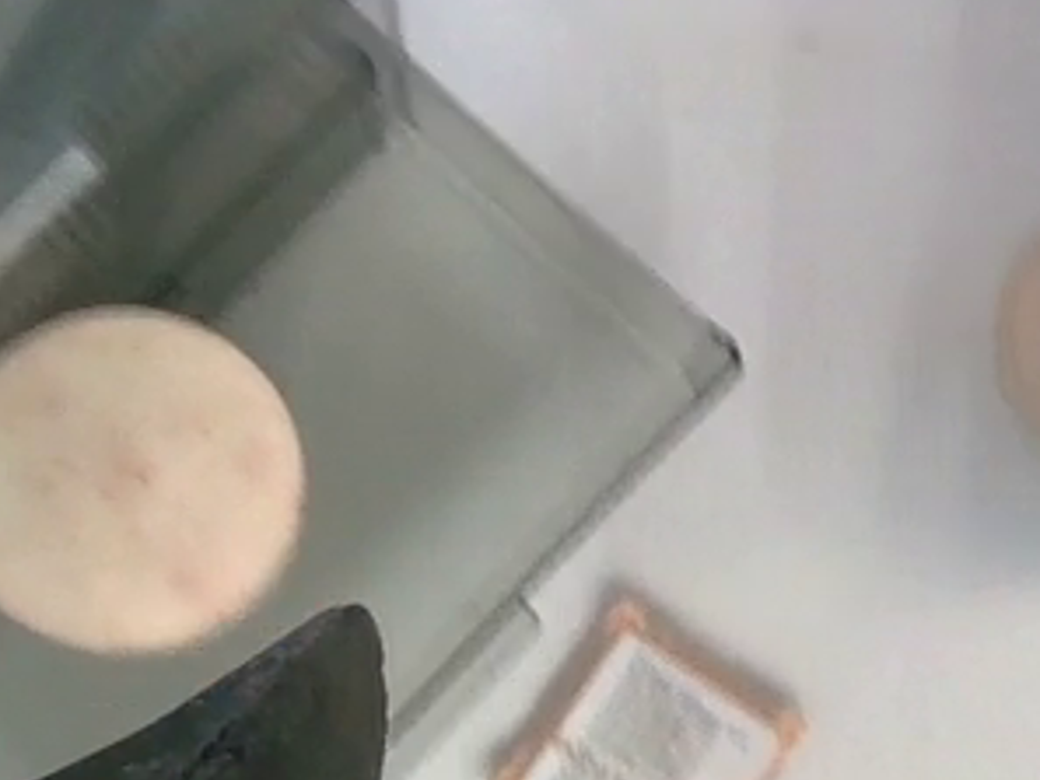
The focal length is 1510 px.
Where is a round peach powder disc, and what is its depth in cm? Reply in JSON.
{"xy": [120, 452], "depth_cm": 38.7}
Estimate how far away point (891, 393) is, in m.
0.49
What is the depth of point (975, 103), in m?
0.52
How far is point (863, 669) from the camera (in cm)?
47.6
